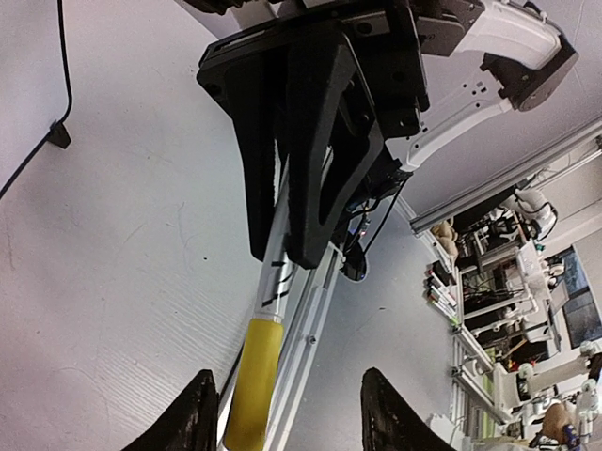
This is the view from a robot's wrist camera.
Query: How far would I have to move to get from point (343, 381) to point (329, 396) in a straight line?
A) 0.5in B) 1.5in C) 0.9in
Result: B
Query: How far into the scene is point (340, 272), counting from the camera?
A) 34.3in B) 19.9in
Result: B
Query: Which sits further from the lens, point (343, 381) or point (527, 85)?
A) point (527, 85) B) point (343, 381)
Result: B
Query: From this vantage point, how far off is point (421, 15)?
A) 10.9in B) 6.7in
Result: B
